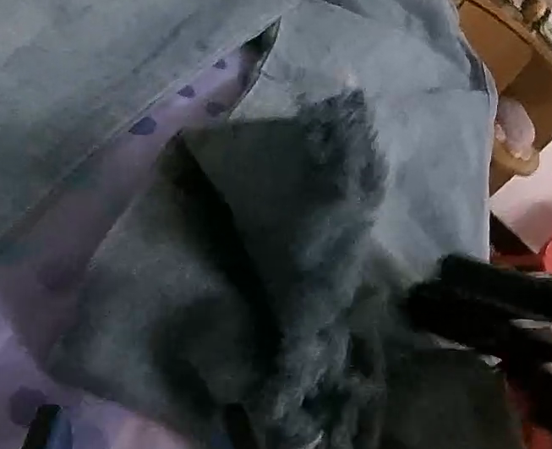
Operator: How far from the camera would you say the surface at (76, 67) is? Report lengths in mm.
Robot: It's about 205 mm away.
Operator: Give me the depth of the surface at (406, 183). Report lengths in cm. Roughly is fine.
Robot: About 28 cm.
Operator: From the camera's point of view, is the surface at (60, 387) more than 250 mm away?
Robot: no
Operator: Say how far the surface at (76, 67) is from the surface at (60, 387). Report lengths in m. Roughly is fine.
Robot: Around 0.14 m, point to point.
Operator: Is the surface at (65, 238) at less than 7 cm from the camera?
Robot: no
